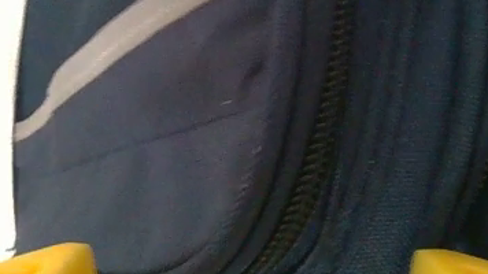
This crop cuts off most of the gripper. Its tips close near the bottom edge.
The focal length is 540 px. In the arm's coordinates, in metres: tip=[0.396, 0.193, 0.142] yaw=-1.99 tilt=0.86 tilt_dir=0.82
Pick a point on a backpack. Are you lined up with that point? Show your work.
Backpack: at (357, 4)
Where the gripper would land if lowered vertically: (294, 244)
Offset right in the picture ≈ 0.005 m
Offset up in the picture ≈ 0.044 m
Picture right, in the arm's axes = (cos(yaw), sin(yaw)) = (cos(-1.99), sin(-1.99)) = (-0.407, -0.913)
Picture up, in the arm's axes = (-sin(yaw), cos(yaw)) = (0.913, -0.407)
Move = offset right · picture right + offset up · picture up = 0.005 · (-0.407, -0.913) + 0.044 · (0.913, -0.407) = (0.038, -0.022) m
Target = tip + move = (0.396, 0.193) + (0.038, -0.022) = (0.434, 0.171) m
Distance to move = √(0.038² + (-0.022)²) = 0.044 m
Lined up (within 0.02 m)? 0.044 ≥ 0.02, so no
